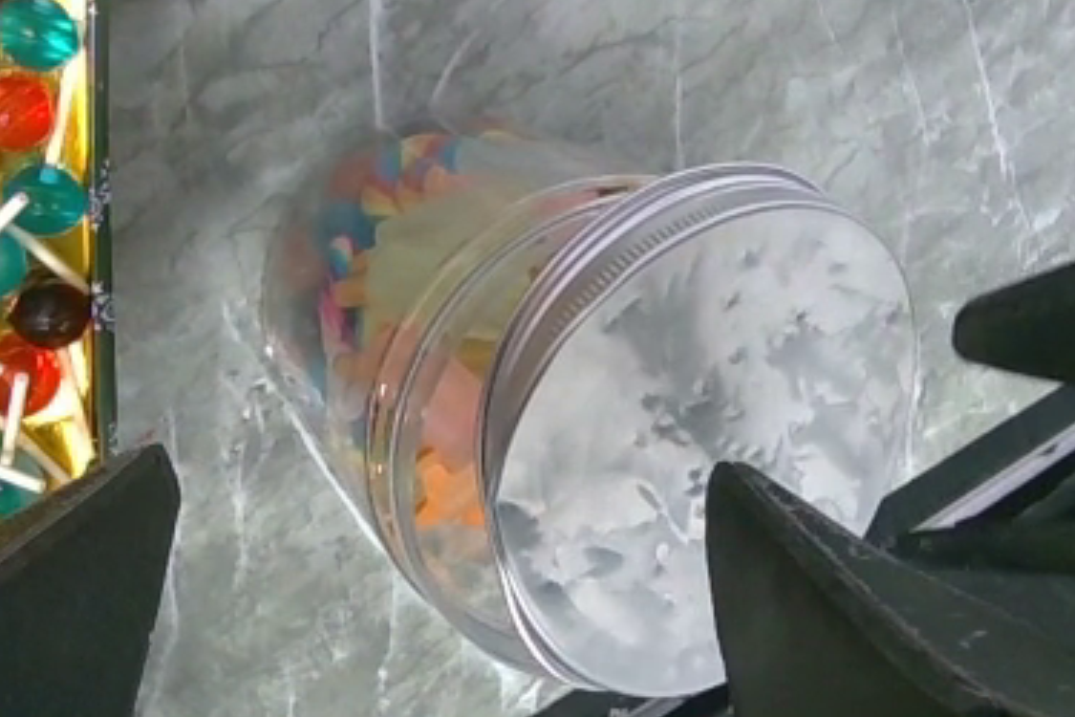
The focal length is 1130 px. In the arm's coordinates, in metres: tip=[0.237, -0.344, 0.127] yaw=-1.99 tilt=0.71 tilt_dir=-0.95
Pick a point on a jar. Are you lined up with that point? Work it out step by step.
Jar: at (526, 339)
Where the gripper would land if lowered straight down: (383, 427)
Gap right in the picture: about 0.014 m
Gap up in the picture: about 0.017 m
Picture right, in the arm's axes = (cos(yaw), sin(yaw)) = (cos(-1.99), sin(-1.99)) = (-0.407, -0.913)
Picture up, in the arm's axes = (-sin(yaw), cos(yaw)) = (0.913, -0.407)
Move = gap right * picture right + gap up * picture up = 0.014 * (-0.407, -0.913) + 0.017 * (0.913, -0.407) = (0.010, -0.020) m
Goal = tip + move = (0.237, -0.344) + (0.010, -0.020) = (0.247, -0.364) m
Distance to move = sqrt(0.010^2 + (-0.020)^2) = 0.022 m
Lined up (within 0.02 m)? 0.022 >= 0.02, so no
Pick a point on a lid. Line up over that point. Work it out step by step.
Lid: at (723, 319)
Where the gripper would land if lowered straight down: (383, 427)
Gap right in the picture: about 0.043 m
Gap up in the picture: about 0.018 m
Picture right, in the arm's axes = (cos(yaw), sin(yaw)) = (cos(-1.99), sin(-1.99)) = (-0.407, -0.913)
Picture up, in the arm's axes = (-sin(yaw), cos(yaw)) = (0.913, -0.407)
Move = gap right * picture right + gap up * picture up = 0.043 * (-0.407, -0.913) + 0.018 * (0.913, -0.407) = (-0.001, -0.047) m
Goal = tip + move = (0.237, -0.344) + (-0.001, -0.047) = (0.236, -0.391) m
Distance to move = sqrt((-0.001)^2 + (-0.047)^2) = 0.047 m
Lined up before moving (within 0.02 m)? 0.047 >= 0.02, so no
